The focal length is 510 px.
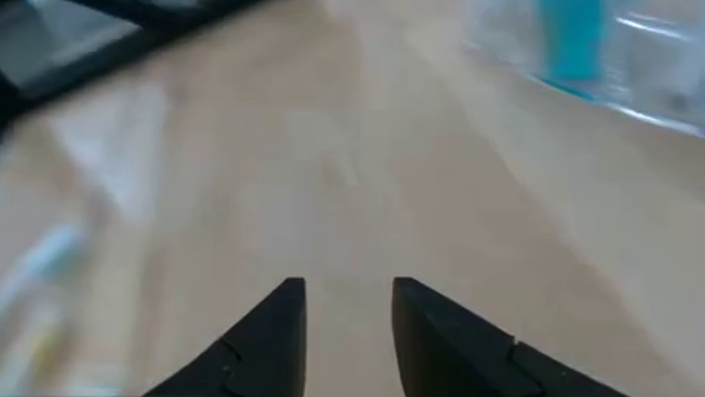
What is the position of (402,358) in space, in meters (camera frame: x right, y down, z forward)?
(0.009, 0.031, 0.098)

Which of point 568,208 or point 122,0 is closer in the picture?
point 568,208

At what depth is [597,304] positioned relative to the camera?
18.0cm

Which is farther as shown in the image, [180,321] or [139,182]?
[139,182]

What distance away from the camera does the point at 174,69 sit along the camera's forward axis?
50.0 centimetres

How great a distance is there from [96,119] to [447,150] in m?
0.368

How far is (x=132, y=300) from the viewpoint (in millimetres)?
259

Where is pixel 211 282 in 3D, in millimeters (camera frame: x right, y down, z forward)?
(-72, 43, 250)

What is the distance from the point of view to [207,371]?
0.063m

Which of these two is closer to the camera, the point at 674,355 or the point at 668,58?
the point at 674,355

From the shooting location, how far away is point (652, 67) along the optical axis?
0.769ft

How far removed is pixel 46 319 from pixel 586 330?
0.271 metres

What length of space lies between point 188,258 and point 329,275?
90 mm

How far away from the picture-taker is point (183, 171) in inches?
13.42

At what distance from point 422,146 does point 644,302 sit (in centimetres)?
13.1

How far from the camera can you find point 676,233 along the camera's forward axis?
0.191m

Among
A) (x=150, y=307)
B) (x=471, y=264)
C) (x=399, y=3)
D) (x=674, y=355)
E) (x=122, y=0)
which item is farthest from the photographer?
(x=122, y=0)

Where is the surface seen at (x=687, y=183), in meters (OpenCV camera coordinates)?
(0.126, -0.005, 0.205)

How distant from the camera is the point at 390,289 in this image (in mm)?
212

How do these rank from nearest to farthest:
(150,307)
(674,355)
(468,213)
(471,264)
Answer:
1. (674,355)
2. (471,264)
3. (468,213)
4. (150,307)

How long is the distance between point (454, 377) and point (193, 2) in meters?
0.573

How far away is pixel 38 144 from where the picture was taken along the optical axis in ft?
1.577

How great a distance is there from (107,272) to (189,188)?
74 millimetres
